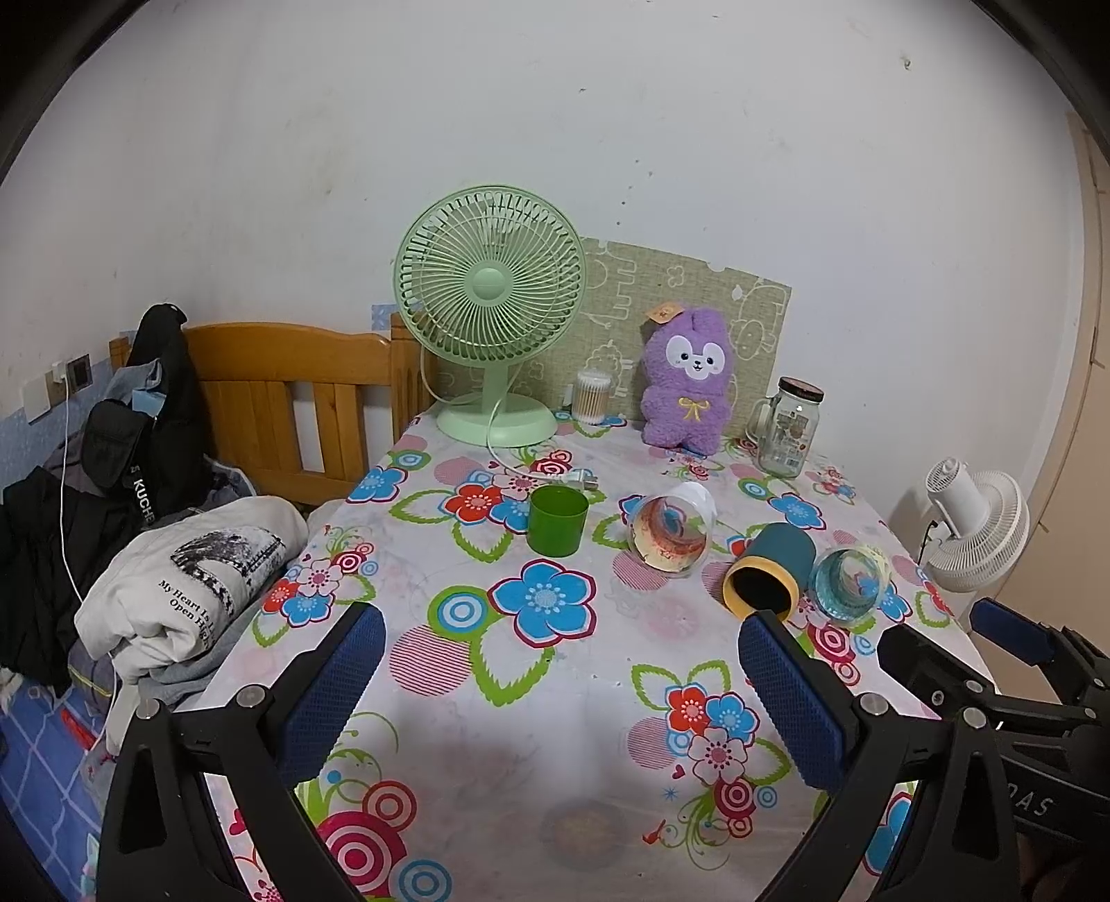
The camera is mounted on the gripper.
[request] Using a depth slice that isolates whichever of the purple plush toy and the green cup at (557,519) is nearer, would the slice exclude the green cup at (557,519)?
[reply] no
[request] To set a block down between the purple plush toy and the green fan in the image, which side of the green fan should it go on, left or right?
[reply] right
[request] Is it a mistake to think the purple plush toy is smaller in real life than the green cup at (557,519)?
[reply] yes
[request] Which would take more wrapping paper to cover completely, the green cup at (557,519) or the purple plush toy?
[reply] the purple plush toy
[request] If the green fan and the white cup at (671,531) exchange spots in this image, where does the white cup at (671,531) sit relative to the green fan, right or left?
[reply] left
[request] Suppose someone stood far beyond both objects, looking straight back toward the camera. Which would be nearer to them, the purple plush toy or the green cup at (557,519)?
[reply] the purple plush toy
